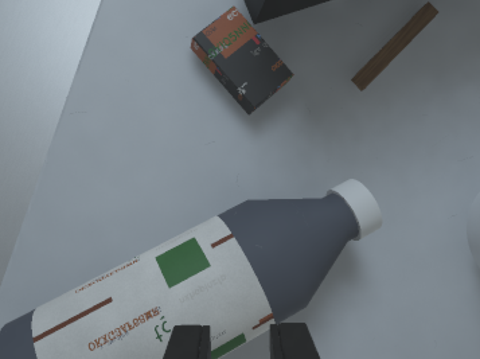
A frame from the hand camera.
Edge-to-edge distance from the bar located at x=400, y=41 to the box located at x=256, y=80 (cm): 4
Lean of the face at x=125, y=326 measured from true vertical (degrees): 75
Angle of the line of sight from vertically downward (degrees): 12
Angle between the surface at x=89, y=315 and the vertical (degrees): 53
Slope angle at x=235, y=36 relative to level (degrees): 0
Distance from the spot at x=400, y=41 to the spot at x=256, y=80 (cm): 10
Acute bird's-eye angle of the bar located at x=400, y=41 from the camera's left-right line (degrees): 45
